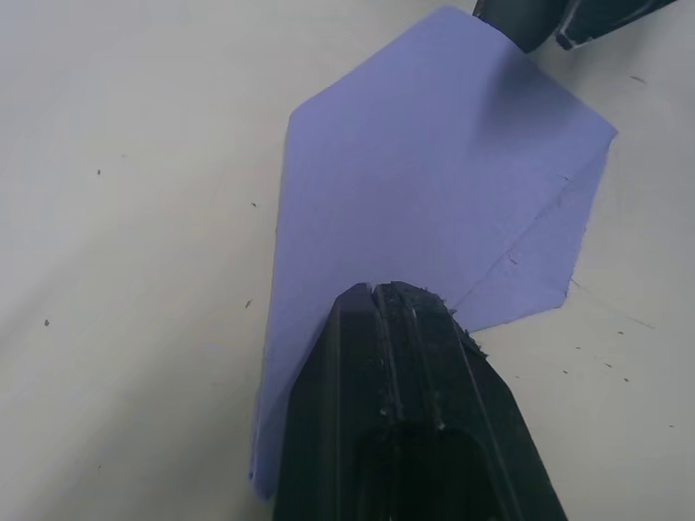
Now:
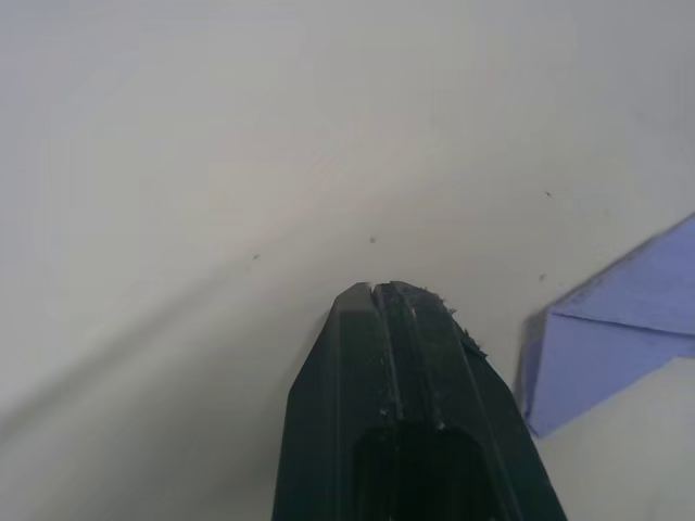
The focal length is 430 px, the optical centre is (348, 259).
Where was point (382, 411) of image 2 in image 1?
on the gripper
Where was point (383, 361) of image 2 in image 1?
on the gripper
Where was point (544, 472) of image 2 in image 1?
on the gripper
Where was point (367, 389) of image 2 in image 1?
on the gripper
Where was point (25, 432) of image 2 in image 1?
out of view
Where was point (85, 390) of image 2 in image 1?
out of view
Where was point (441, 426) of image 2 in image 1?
on the gripper
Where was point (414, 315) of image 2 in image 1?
on the gripper
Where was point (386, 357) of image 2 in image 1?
on the gripper
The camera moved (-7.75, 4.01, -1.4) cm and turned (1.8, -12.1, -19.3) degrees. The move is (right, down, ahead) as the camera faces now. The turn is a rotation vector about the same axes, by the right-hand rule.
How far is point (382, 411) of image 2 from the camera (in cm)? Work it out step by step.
Match in image 1: it moves with the camera, so can't triangulate
Estimated depth ~ 5.8 cm
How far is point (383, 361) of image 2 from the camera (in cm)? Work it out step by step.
Match in image 1: it moves with the camera, so can't triangulate
Estimated depth ~ 6.5 cm
